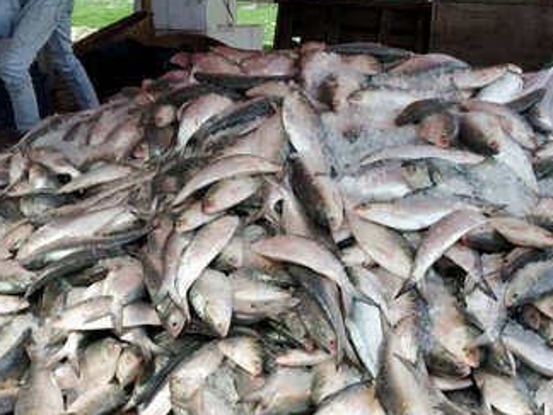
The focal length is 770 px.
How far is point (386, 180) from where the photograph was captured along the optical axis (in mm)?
3610

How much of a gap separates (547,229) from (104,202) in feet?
7.24

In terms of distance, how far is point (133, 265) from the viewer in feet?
11.2

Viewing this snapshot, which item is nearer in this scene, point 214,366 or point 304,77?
point 214,366

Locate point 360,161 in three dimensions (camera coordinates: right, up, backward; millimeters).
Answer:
(410, 219, -3793)

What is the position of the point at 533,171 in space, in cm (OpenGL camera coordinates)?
(127, 17, -386)

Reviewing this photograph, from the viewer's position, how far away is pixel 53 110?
783 centimetres

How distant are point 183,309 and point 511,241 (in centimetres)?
142

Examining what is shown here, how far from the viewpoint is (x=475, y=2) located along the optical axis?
672 centimetres

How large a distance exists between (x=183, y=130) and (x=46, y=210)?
2.97 feet

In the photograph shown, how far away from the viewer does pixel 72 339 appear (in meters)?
3.36

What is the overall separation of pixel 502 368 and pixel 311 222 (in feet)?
3.24

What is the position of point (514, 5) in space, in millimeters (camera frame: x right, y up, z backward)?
(1966, 1651, -6588)

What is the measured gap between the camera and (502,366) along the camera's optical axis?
2979 millimetres

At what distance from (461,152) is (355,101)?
26.3 inches

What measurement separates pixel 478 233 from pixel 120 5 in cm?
1655

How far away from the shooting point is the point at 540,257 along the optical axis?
329 cm

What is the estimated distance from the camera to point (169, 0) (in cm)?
902

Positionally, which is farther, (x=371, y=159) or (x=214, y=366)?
(x=371, y=159)

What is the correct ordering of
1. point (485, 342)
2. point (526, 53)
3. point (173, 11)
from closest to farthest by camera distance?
1. point (485, 342)
2. point (526, 53)
3. point (173, 11)

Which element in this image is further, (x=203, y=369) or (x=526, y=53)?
(x=526, y=53)

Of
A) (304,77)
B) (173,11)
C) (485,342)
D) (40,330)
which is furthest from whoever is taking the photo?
(173,11)

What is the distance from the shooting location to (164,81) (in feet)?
17.2
